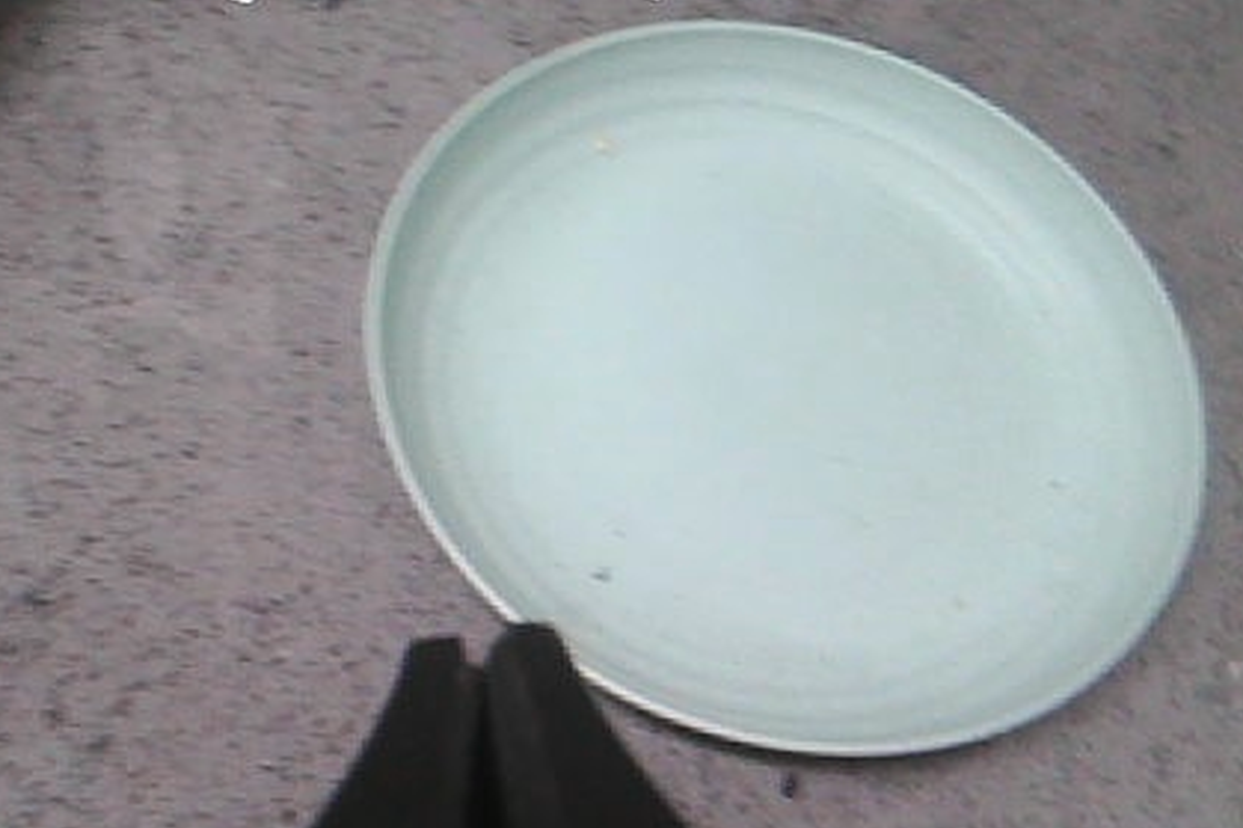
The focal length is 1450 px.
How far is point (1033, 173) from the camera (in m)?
0.395
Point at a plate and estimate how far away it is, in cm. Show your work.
Position in the image: (784, 384)
Endpoints: (440, 133), (1134, 642)
Span in pixels = sqrt((1134 - 440)^2 + (642 - 133)^2) = 861 px
Physical span: about 20.0 cm
Depth = focal length * physical span / span in pixels = 1450 * 20.0 / 861 = 33.7 cm
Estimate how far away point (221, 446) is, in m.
0.346
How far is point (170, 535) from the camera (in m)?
0.333
